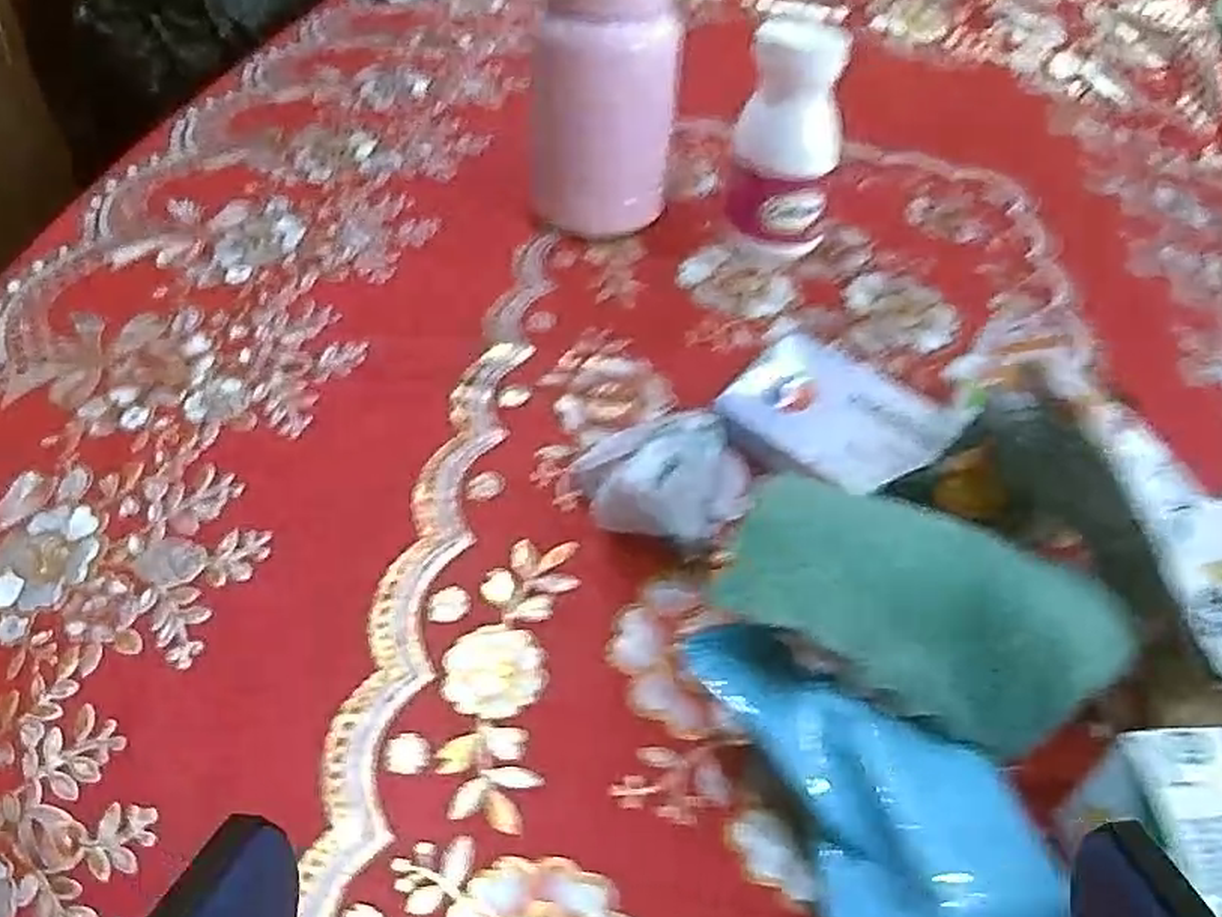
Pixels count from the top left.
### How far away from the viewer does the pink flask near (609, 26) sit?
33.9 cm.

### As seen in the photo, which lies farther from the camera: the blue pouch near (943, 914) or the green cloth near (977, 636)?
The green cloth.

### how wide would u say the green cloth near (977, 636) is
5.1 cm.

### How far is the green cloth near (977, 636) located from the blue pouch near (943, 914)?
7.2 cm.

